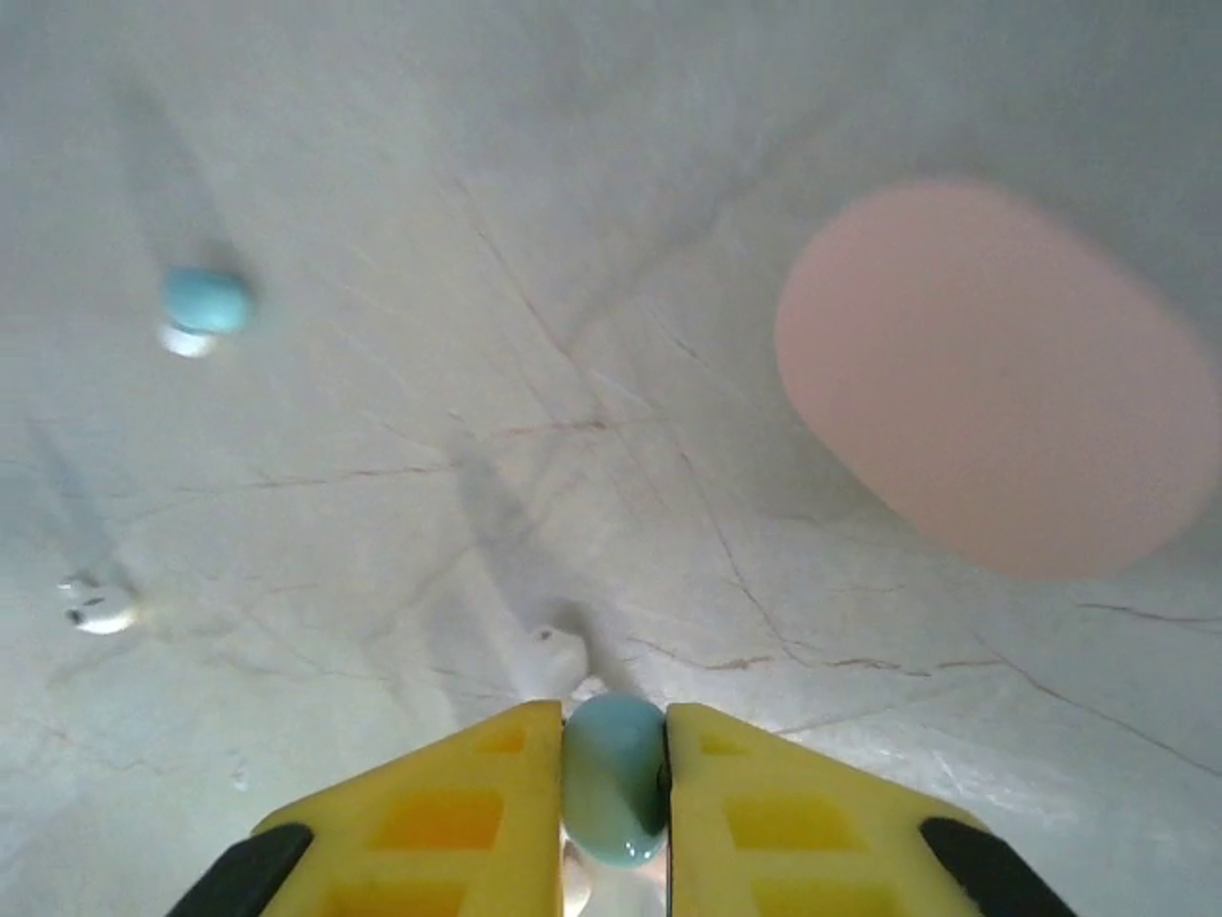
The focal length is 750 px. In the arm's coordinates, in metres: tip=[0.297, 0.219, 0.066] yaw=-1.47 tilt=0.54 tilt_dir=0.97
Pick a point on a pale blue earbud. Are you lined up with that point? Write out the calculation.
Pale blue earbud: pixel (615, 793)
Spot straight below the gripper: (614, 744)
Gap right in the picture ≈ 0.003 m
Gap up in the picture ≈ -0.001 m
Picture right, in the arm's axes = (cos(yaw), sin(yaw)) = (cos(-1.47), sin(-1.47)) = (0.101, -0.995)
Picture up, in the arm's axes = (-sin(yaw), cos(yaw)) = (0.995, 0.101)
Move = gap right × picture right + gap up × picture up = 0.003 × (0.101, -0.995) + (-0.001) × (0.995, 0.101) = (-0.001, -0.003) m
Target = tip + move = (0.297, 0.219) + (-0.001, -0.003) = (0.296, 0.216) m
Distance to move = √((-0.001)² + (-0.003)²) = 0.003 m
Lined up (within 0.02 m)? 0.003 < 0.02, so yes
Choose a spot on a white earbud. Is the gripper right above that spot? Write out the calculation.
White earbud: pixel (96, 606)
Spot straight below the gripper: (614, 744)
Gap right in the picture ≈ -0.187 m
Gap up in the picture ≈ -0.019 m, after correcting for the viewing angle (in raw pixels, the point is above the landing spot)
Picture right, in the arm's axes = (cos(yaw), sin(yaw)) = (cos(-1.47), sin(-1.47)) = (0.101, -0.995)
Picture up, in the arm's axes = (-sin(yaw), cos(yaw)) = (0.995, 0.101)
Move = gap right × picture right + gap up × picture up = -0.187 × (0.101, -0.995) + (-0.019) × (0.995, 0.101) = (-0.038, 0.184) m
Target = tip + move = (0.297, 0.219) + (-0.038, 0.184) = (0.259, 0.403) m
Distance to move = √((-0.038)² + 0.184²) = 0.188 m
Lined up (within 0.02 m)? 0.188 ≥ 0.02, so no
